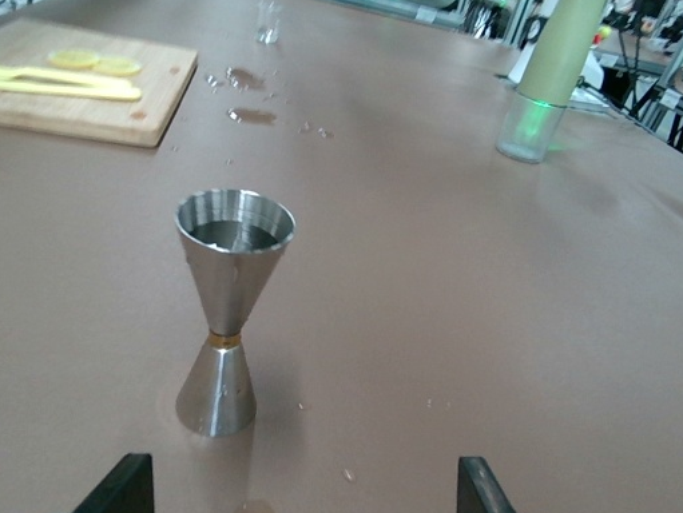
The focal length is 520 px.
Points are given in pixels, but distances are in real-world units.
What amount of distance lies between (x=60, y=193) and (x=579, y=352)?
16.43 inches

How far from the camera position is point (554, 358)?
0.366 meters

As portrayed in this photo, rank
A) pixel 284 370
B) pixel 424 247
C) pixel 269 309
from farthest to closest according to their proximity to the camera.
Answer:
pixel 424 247 → pixel 269 309 → pixel 284 370

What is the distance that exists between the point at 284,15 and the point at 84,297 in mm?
1188

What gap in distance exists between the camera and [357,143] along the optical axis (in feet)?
2.120

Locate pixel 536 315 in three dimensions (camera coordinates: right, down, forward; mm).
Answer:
(155, 47, 408)

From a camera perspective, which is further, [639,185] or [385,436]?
[639,185]

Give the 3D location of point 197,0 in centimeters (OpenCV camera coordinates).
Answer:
(-33.7, -59.7, 121.6)

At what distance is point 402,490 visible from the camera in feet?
0.823

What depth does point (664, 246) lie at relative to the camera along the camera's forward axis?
587 millimetres

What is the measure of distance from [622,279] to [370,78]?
0.616 meters

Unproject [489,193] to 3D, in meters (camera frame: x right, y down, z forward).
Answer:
(0.173, -0.074, 0.605)

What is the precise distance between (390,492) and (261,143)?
1.392 ft

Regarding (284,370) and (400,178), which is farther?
(400,178)

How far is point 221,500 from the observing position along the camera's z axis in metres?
0.227

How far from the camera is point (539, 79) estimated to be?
27.19 inches

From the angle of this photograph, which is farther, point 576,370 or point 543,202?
point 543,202

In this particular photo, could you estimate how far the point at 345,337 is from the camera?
0.337 meters

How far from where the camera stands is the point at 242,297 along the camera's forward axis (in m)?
0.212

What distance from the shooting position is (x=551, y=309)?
421 mm

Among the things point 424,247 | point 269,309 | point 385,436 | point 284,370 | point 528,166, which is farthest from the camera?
point 528,166

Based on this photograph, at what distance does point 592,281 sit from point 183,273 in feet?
1.189

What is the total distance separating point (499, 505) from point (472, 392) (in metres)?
0.209
